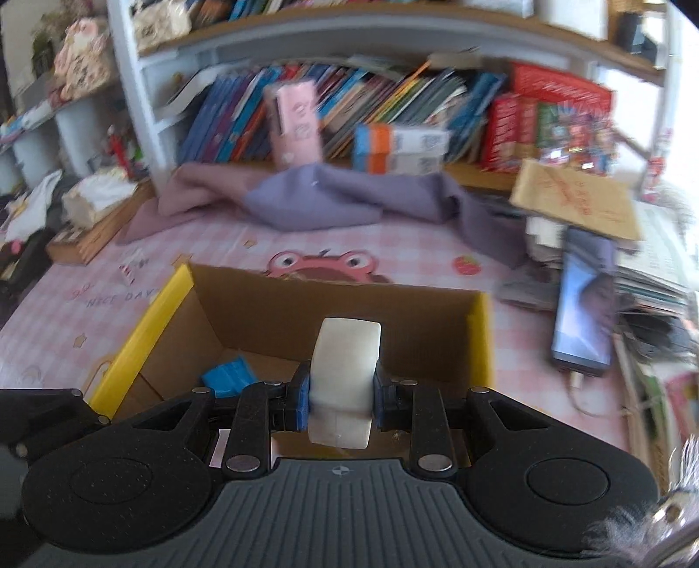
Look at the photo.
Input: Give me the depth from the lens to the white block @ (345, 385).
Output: 11.2 cm.
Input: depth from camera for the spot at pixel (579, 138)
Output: 37.2 cm.
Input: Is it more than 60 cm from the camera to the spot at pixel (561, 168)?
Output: No.
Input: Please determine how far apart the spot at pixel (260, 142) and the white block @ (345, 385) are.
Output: 57.8 cm.
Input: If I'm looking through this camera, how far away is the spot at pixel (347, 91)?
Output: 47.5 cm.
